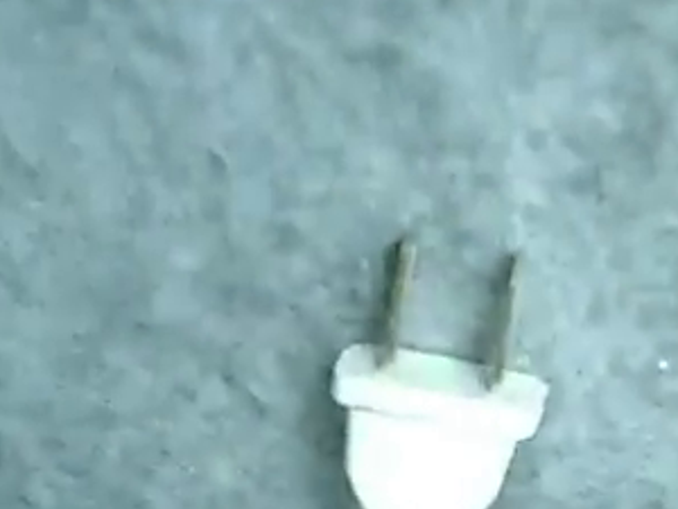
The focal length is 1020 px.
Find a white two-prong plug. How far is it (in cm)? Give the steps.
Pixel: (435, 421)
Edge pixels: (332, 394), (503, 483)
Size in pixels = √((503 − 332)² + (483 − 394)²) = 193 px
Actual size ≈ 2.3 cm
Depth = focal length × actual size ÷ size in pixels = 1020 × 2.3 ÷ 193 = 12.2 cm
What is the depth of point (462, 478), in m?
0.12
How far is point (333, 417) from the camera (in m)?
0.13
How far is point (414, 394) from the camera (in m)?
0.12
